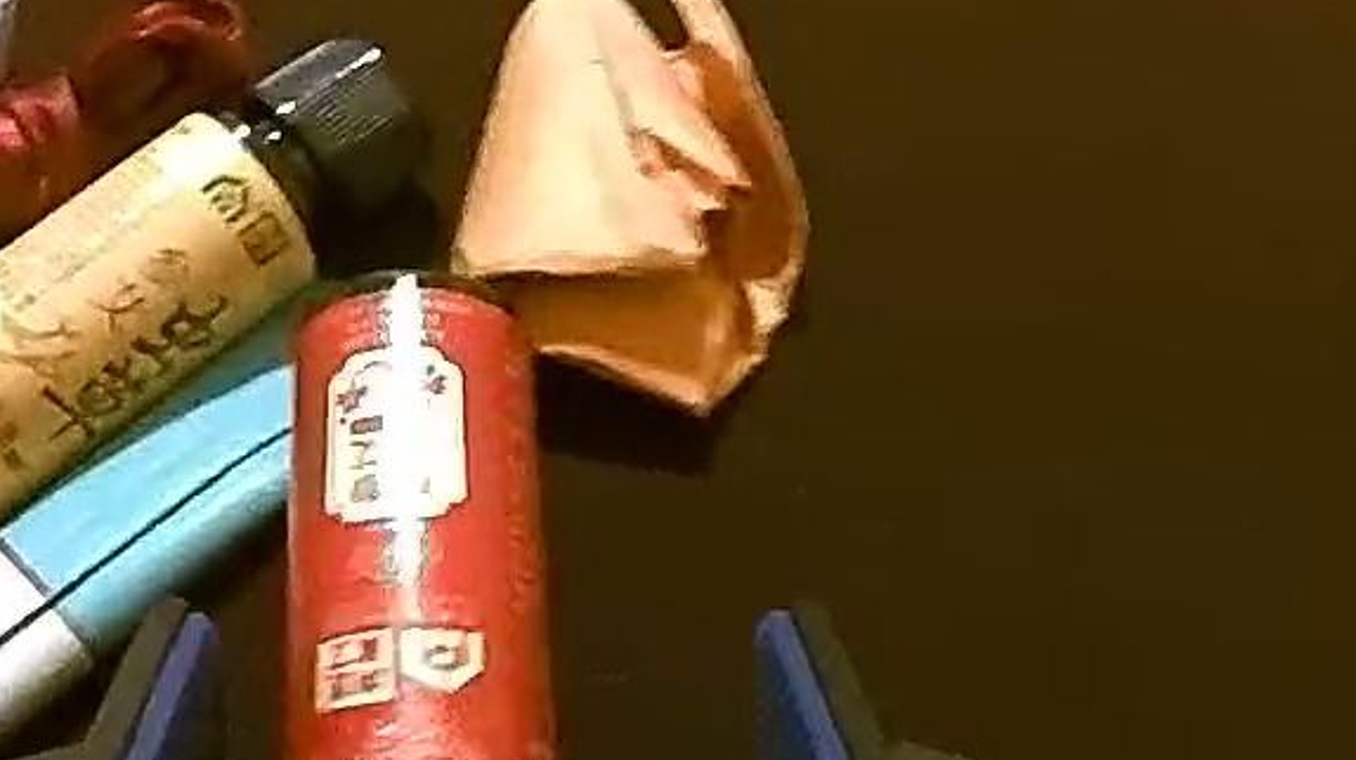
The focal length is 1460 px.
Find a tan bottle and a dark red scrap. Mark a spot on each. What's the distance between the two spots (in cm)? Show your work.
Tan bottle: at (112, 329), depth: about 14.7 cm
Dark red scrap: at (17, 152), depth: about 16.2 cm
Difference in the image plane: about 2.5 cm
Depth difference = 16.2 - 14.7 = 1.5 cm
Distance = sqrt(difference in the image plane^2 + depth difference^2) = sqrt(2.5^2 + 1.5^2) = 2.9 cm
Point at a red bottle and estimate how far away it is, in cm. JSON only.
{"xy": [419, 553], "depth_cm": 11.3}
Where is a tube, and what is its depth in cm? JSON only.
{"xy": [17, 647], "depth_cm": 13.3}
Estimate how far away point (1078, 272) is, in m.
0.154
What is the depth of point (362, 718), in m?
0.105
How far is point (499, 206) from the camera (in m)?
0.151
